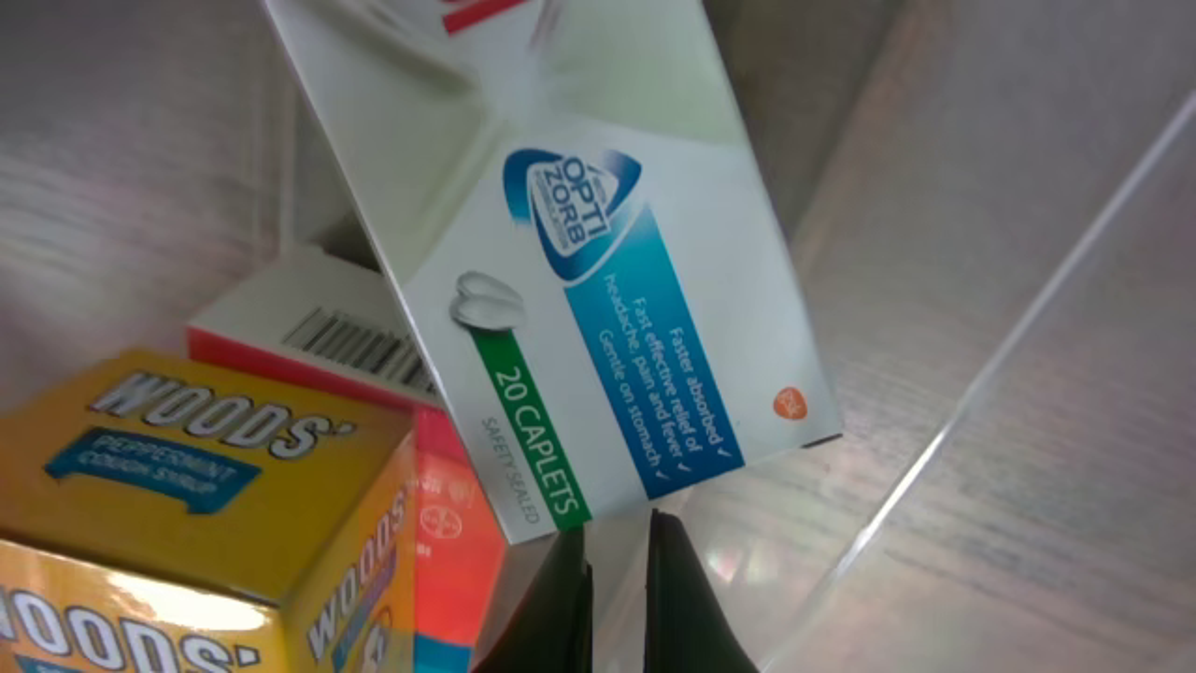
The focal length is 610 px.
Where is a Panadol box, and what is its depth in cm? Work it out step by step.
Location: (529, 120)
Edges: (387, 274), (747, 149)
Size in the image = sqrt((747 - 387)^2 + (274 - 149)^2) = 381 px
Actual size: about 4.9 cm
Depth = focal length * actual size / size in the image = 610 * 4.9 / 381 = 7.8 cm
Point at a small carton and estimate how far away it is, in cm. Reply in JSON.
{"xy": [210, 485], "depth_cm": 8.7}
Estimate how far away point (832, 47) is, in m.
0.109
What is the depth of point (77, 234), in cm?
15.2
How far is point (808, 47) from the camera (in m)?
0.109
